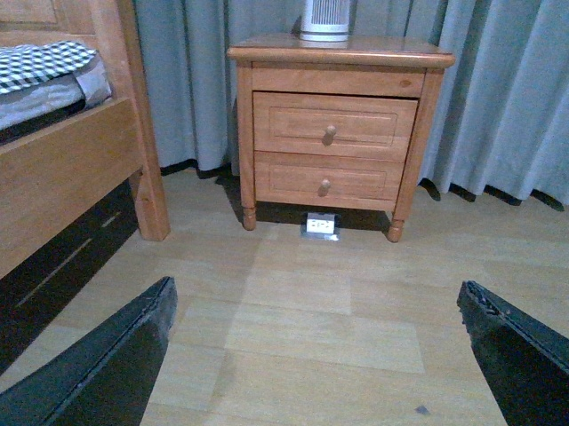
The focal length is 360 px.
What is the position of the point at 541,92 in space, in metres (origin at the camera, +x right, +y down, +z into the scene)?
(0.753, -0.367, 1.027)

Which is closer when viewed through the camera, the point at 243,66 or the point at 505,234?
the point at 243,66

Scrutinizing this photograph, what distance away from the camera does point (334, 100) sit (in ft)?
2.65

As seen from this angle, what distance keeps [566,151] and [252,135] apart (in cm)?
99.8

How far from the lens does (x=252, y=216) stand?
999 mm

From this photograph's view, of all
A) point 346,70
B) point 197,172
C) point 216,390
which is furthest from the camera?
point 197,172

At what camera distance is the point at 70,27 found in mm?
717

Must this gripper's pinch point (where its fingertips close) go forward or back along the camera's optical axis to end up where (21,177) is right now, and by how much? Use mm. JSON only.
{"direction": "forward", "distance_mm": 428}

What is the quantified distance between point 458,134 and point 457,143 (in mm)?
30

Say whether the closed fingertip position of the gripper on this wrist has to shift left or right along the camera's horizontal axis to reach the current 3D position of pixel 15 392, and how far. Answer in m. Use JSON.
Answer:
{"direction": "left", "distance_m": 0.055}

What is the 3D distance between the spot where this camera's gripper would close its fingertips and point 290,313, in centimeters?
68.5

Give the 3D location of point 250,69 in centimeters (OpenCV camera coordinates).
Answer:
(-7.5, -32.7, 77.8)

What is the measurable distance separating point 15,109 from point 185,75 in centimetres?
66.3

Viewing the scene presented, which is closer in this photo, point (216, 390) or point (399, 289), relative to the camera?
point (216, 390)

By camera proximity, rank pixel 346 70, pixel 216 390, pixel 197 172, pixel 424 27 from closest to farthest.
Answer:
pixel 216 390, pixel 346 70, pixel 424 27, pixel 197 172

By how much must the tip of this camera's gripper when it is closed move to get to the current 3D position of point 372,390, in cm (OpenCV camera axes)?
(14.4, 28.0, 51.3)

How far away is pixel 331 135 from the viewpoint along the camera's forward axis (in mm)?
846

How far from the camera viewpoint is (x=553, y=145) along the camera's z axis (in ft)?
3.58

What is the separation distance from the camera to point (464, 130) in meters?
1.09

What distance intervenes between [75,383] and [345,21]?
900mm

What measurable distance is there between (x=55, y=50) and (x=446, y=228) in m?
1.06

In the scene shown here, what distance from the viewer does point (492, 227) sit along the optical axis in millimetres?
1064

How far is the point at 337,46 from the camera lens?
77.0cm

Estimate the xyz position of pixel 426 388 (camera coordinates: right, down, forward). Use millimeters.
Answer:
(250, 300, 619)

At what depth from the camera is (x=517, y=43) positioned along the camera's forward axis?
3.153ft

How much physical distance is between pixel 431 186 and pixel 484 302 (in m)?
1.29

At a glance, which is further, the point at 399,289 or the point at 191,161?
the point at 191,161
